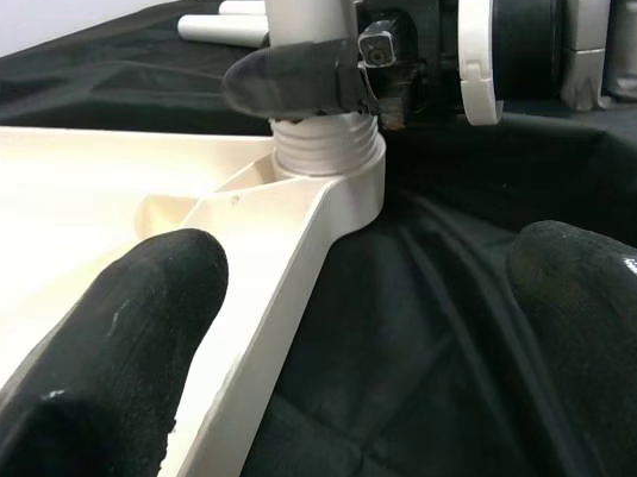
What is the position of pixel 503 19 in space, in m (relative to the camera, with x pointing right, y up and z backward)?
(0.059, 0.070, -0.150)

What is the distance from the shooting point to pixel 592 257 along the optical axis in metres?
0.076

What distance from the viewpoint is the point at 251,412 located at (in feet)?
0.520

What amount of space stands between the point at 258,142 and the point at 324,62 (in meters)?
0.073

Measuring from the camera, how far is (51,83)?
14.21 inches

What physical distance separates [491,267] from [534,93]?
7.8 centimetres

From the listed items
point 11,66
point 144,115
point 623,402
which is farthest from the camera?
point 11,66

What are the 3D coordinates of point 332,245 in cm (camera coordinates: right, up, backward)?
(0.7, -0.3, -23.5)

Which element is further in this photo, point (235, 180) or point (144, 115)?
point (144, 115)

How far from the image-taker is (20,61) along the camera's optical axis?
0.438m

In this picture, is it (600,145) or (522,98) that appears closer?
(522,98)

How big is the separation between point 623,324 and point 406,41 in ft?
0.401

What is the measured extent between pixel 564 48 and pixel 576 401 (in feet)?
0.389

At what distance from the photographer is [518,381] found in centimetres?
17.2

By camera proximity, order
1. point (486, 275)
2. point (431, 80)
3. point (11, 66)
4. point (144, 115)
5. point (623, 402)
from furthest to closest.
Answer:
point (11, 66)
point (144, 115)
point (486, 275)
point (431, 80)
point (623, 402)

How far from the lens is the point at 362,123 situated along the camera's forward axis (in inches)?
8.50

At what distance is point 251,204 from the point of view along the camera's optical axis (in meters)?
0.225

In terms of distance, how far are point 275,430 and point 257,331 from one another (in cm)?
3.7

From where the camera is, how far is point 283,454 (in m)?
0.161

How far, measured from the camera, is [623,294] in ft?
0.223

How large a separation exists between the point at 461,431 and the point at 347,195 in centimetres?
11.2

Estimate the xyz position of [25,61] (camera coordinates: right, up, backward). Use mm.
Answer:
(-267, 162, -436)
